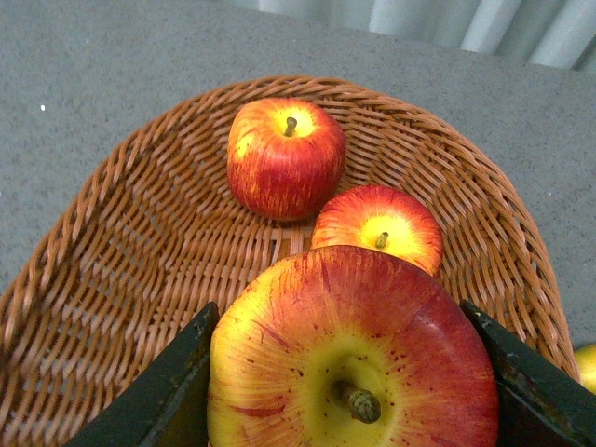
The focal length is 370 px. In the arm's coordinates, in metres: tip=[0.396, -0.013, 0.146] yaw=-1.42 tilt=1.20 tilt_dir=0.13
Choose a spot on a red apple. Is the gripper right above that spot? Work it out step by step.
Red apple: at (345, 307)
Spot straight below the gripper: (329, 307)
Offset right in the picture ≈ -0.001 m
Offset up in the picture ≈ -0.012 m
Picture right, in the arm's axes = (cos(yaw), sin(yaw)) = (cos(-1.42), sin(-1.42)) = (0.150, -0.989)
Picture up, in the arm's axes = (-sin(yaw), cos(yaw)) = (0.989, 0.150)
Move = offset right * picture right + offset up * picture up = -0.001 * (0.150, -0.989) + (-0.012) * (0.989, 0.150) = (-0.012, -0.001) m
Goal = tip + move = (0.396, -0.013) + (-0.012, -0.001) = (0.384, -0.014) m
Length of the move = sqrt((-0.012)^2 + (-0.001)^2) = 0.012 m
Lined up (within 0.02 m)? 0.012 < 0.02, so yes
